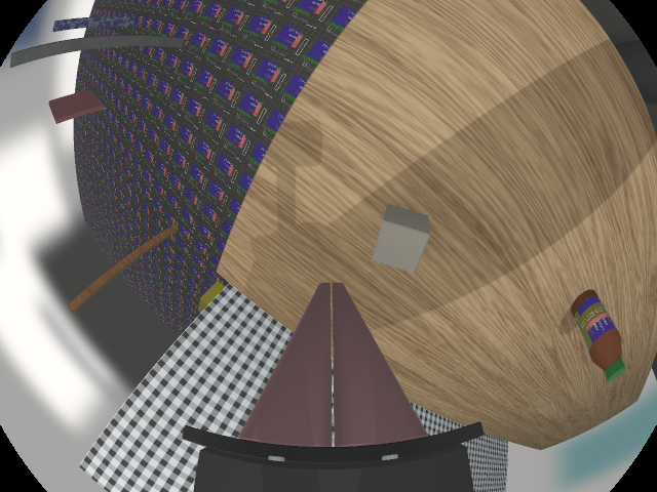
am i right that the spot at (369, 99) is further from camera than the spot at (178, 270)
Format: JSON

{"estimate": false}

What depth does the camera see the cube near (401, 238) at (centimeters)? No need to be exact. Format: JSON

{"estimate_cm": 19}

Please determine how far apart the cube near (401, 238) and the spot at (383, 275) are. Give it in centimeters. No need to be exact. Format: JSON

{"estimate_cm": 9}

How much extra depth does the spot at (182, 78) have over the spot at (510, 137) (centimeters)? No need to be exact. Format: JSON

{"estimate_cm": 87}

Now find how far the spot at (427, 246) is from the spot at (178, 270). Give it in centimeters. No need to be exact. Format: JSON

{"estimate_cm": 258}

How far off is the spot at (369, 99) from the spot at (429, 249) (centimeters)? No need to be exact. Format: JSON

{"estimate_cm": 16}

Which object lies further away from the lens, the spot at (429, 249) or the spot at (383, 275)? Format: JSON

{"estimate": "spot at (383, 275)"}

